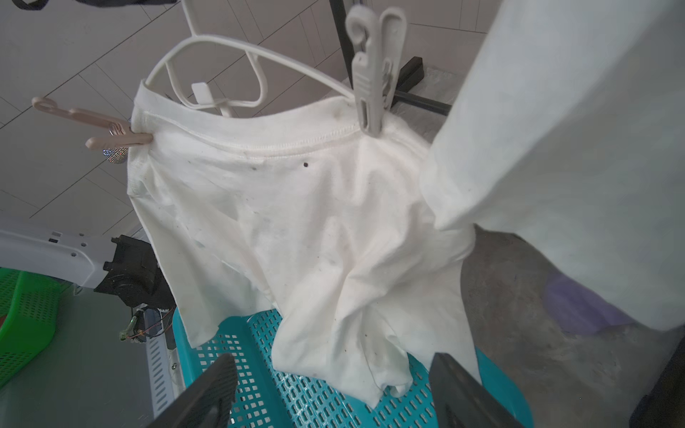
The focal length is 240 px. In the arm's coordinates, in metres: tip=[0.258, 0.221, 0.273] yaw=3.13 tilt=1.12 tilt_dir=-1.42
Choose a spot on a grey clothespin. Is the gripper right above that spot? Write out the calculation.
Grey clothespin: pixel (371, 74)
Where the gripper would land: (396, 397)
Gap right in the image ≈ 0.033 m (as if seen from straight overhead; perspective puts the point's pixel left of the landing spot)
Gap up in the image ≈ 0.119 m
Image right, in the arm's axes = (cos(yaw), sin(yaw)) = (cos(3.13), sin(3.13)) = (-1.000, 0.012)
Image up, in the arm's axes = (-sin(yaw), cos(yaw)) = (-0.012, -1.000)
Move = gap right × image right + gap up × image up = 0.033 × (-1.000, 0.012) + 0.119 × (-0.012, -1.000) = (-0.034, -0.119) m
Target = tip + move = (0.258, 0.221) + (-0.034, -0.119) = (0.224, 0.102) m
Distance to move = √((-0.034)² + (-0.119)²) = 0.124 m
Lined up (within 0.02 m)? 0.124 ≥ 0.02, so no
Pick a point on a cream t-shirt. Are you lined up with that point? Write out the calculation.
Cream t-shirt: pixel (296, 222)
Where the gripper would land: (396, 397)
Gap right in the image ≈ -0.056 m
Gap up in the image ≈ 0.119 m
Image right, in the arm's axes = (cos(yaw), sin(yaw)) = (cos(3.13), sin(3.13)) = (-1.000, 0.012)
Image up, in the arm's axes = (-sin(yaw), cos(yaw)) = (-0.012, -1.000)
Move = gap right × image right + gap up × image up = -0.056 × (-1.000, 0.012) + 0.119 × (-0.012, -1.000) = (0.055, -0.120) m
Target = tip + move = (0.258, 0.221) + (0.055, -0.120) = (0.313, 0.101) m
Distance to move = √(0.055² + (-0.120)²) = 0.132 m
Lined up (within 0.02 m)? 0.132 ≥ 0.02, so no
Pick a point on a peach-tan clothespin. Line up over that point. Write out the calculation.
Peach-tan clothespin: pixel (120, 141)
Where the gripper would land: (396, 397)
Gap right in the image ≈ -0.210 m
Gap up in the image ≈ 0.184 m
Image right, in the arm's axes = (cos(yaw), sin(yaw)) = (cos(3.13), sin(3.13)) = (-1.000, 0.012)
Image up, in the arm's axes = (-sin(yaw), cos(yaw)) = (-0.012, -1.000)
Move = gap right × image right + gap up × image up = -0.210 × (-1.000, 0.012) + 0.184 × (-0.012, -1.000) = (0.208, -0.187) m
Target = tip + move = (0.258, 0.221) + (0.208, -0.187) = (0.466, 0.034) m
Distance to move = √(0.208² + (-0.187)²) = 0.280 m
Lined up before moving (within 0.02 m)? 0.280 ≥ 0.02, so no
